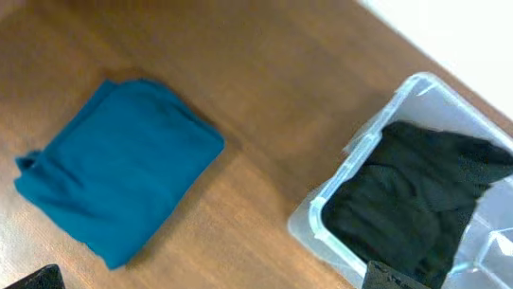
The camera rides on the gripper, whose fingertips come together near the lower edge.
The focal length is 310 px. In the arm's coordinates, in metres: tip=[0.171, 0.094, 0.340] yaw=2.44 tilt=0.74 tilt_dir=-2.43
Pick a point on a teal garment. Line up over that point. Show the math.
Teal garment: pixel (107, 180)
Where the gripper would land: (180, 261)
Gap right in the picture ≈ -0.101 m
Gap up in the picture ≈ 0.102 m
Picture right, in the arm's axes = (cos(yaw), sin(yaw)) = (cos(2.44), sin(2.44)) = (-0.764, 0.645)
Picture up, in the arm's axes = (-sin(yaw), cos(yaw)) = (-0.645, -0.764)
Move = gap right · picture right + gap up · picture up = -0.101 · (-0.764, 0.645) + 0.102 · (-0.645, -0.764) = (0.011, -0.143) m
Goal = tip + move = (0.171, 0.094) + (0.011, -0.143) = (0.182, -0.049) m
Distance to move = √(0.011² + (-0.143)²) = 0.143 m
Lined up already (within 0.02 m)? 0.143 ≥ 0.02, so no
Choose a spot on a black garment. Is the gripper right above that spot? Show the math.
Black garment: pixel (398, 212)
Where the gripper would land: (180, 261)
Gap right in the picture ≈ 0.271 m
Gap up in the picture ≈ 0.063 m
Picture right, in the arm's axes = (cos(yaw), sin(yaw)) = (cos(2.44), sin(2.44)) = (-0.764, 0.645)
Picture up, in the arm's axes = (-sin(yaw), cos(yaw)) = (-0.645, -0.764)
Move = gap right · picture right + gap up · picture up = 0.271 · (-0.764, 0.645) + 0.063 · (-0.645, -0.764) = (-0.248, 0.127) m
Goal = tip + move = (0.171, 0.094) + (-0.248, 0.127) = (-0.077, 0.221) m
Distance to move = √((-0.248)² + 0.127²) = 0.279 m
Lined up (within 0.02 m)? 0.279 ≥ 0.02, so no
